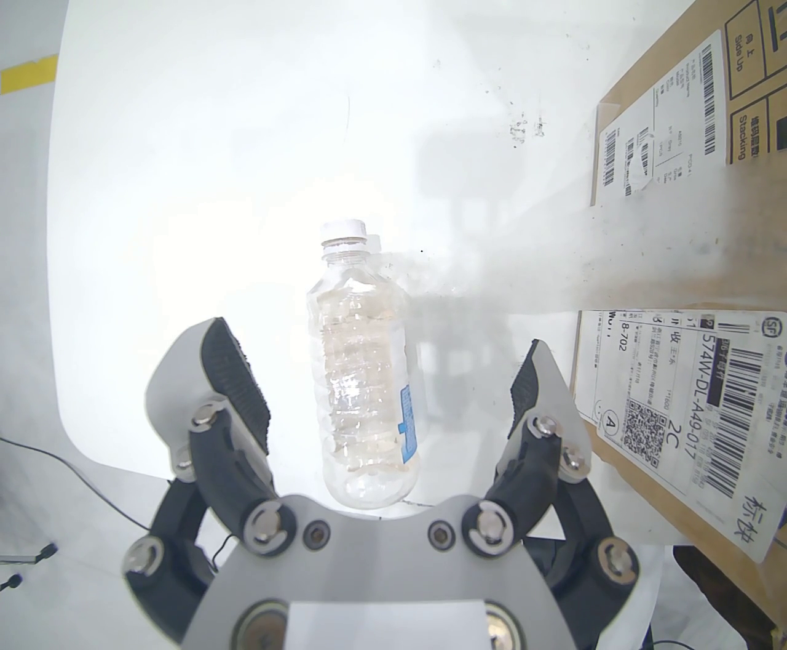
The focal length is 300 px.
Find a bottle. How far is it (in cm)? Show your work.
Location: (356, 310)
Edge pixels: (349, 219), (373, 508)
Apparent span = √((373 - 349)² + (508 - 219)²) = 290 px
Real span ≈ 18.0 cm
Distance from the camera = focal length · real span / apparent span = 300 · 18.0 / 290 = 18.6 cm
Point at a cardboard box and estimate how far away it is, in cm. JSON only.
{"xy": [687, 120], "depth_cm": 11.1}
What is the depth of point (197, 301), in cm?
24.3
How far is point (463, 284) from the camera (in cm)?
21.8
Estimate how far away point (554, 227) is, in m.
0.206
